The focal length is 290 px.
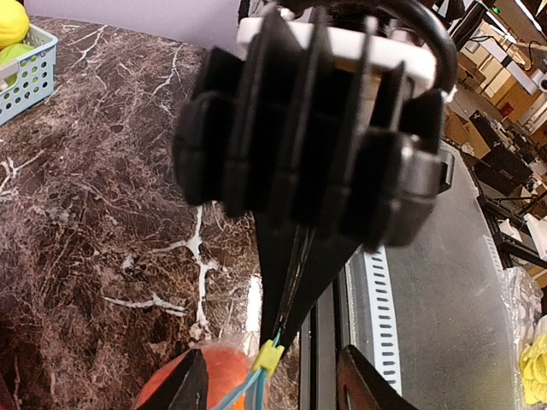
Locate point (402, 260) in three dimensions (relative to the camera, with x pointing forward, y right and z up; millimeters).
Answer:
(364, 184, -74)

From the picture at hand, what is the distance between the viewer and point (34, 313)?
0.176m

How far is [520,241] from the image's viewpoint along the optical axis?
0.532 meters

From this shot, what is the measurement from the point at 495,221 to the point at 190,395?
2.548ft

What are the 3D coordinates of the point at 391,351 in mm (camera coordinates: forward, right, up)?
(277, 138, -161)

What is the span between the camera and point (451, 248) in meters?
0.428

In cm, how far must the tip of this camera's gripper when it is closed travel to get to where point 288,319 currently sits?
2.1

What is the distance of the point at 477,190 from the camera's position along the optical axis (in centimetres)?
62.1

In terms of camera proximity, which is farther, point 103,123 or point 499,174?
point 499,174

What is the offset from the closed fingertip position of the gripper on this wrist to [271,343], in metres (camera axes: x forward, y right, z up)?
(0.018, 0.000, -0.002)

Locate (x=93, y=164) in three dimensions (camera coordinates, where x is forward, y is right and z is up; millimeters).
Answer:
(278, -187, 45)

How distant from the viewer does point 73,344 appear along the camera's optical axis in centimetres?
17.9

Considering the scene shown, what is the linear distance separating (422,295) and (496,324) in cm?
20.7

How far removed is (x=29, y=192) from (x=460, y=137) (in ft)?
11.112

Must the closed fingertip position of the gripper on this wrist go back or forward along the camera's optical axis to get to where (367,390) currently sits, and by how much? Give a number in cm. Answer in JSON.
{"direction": "back", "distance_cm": 2.9}

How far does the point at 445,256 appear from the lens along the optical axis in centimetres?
40.9

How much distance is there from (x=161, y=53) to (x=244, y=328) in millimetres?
459

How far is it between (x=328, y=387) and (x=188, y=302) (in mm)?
152

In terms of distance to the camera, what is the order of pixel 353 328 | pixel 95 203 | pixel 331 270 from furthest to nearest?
pixel 353 328, pixel 95 203, pixel 331 270

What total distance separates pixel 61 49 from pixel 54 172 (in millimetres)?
289

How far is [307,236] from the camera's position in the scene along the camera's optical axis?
0.105 metres

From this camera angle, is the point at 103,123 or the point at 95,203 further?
the point at 103,123

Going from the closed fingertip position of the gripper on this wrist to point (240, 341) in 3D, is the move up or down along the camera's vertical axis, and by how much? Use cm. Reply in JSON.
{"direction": "down", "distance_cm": 6.3}

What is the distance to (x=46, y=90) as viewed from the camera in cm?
29.0

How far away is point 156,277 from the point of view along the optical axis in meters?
0.241

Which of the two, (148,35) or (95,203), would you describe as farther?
(148,35)

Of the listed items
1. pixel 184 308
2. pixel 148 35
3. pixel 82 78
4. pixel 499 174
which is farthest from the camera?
pixel 499 174
